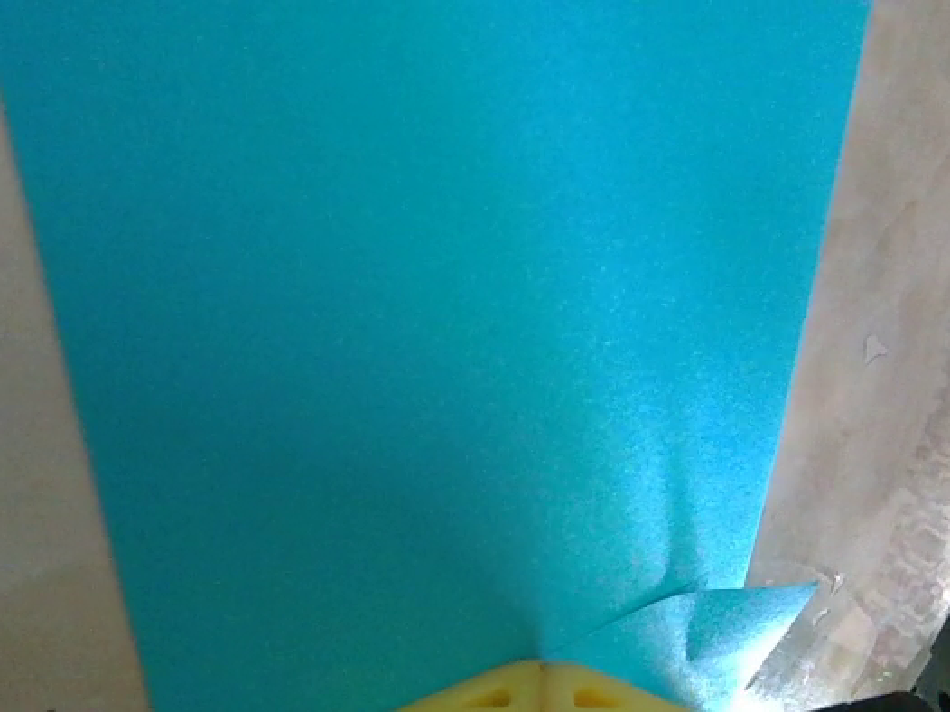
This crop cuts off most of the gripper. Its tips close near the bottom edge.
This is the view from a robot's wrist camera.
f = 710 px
Q: I need to know whether the paper near [437, 308] is less than 3 inches from the hand's fingertips.
a: No
b: Yes
A: b
